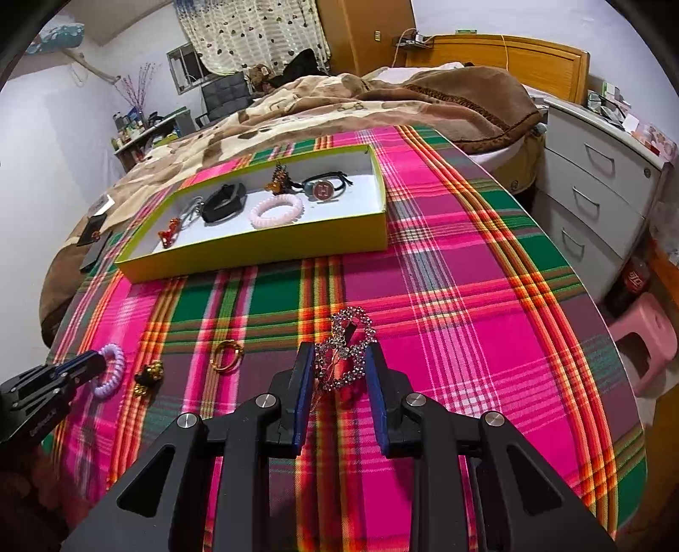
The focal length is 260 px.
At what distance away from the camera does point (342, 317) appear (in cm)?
14.3

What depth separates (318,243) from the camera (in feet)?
0.610

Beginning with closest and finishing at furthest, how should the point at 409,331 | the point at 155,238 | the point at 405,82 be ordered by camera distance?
the point at 409,331 → the point at 155,238 → the point at 405,82

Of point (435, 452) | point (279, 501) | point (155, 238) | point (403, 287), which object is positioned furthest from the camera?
point (155, 238)

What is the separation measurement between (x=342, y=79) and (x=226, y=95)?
1.500 m

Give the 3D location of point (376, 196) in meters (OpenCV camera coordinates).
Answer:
(0.037, -0.086, 0.242)

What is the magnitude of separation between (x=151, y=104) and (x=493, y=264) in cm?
306.6

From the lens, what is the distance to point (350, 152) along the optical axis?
0.892 ft

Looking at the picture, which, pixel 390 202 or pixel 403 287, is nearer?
pixel 403 287

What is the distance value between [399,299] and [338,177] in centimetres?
18.5

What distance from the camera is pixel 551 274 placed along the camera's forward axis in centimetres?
14.5

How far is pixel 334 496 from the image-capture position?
0.089 meters

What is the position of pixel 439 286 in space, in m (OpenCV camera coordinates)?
(0.066, 0.001, 0.160)

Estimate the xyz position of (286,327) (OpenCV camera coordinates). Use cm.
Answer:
(-3.2, 2.7, 16.1)

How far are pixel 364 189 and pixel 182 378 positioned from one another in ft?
0.767

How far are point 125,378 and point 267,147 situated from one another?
66.5 centimetres

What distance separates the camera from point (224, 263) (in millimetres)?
203

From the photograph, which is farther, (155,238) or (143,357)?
(155,238)

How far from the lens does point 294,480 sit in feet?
0.318

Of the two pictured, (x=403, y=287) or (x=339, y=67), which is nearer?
(x=403, y=287)

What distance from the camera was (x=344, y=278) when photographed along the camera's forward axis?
0.586 feet

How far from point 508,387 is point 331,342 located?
98 mm

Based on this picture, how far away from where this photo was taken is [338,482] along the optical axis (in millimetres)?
94
